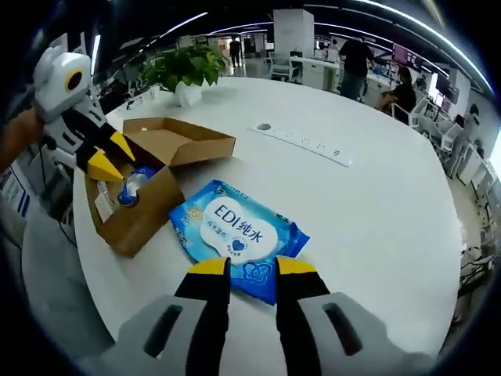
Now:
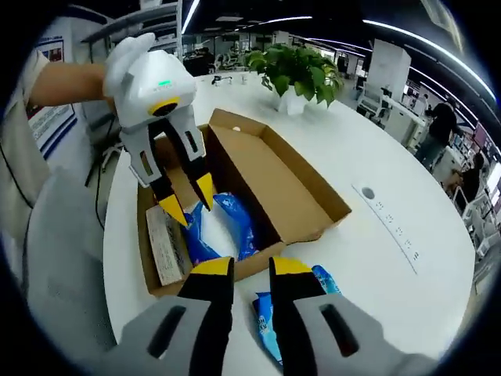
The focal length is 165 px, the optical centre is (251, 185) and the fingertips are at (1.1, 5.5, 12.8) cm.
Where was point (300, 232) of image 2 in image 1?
[187, 160]
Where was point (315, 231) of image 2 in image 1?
[205, 159]
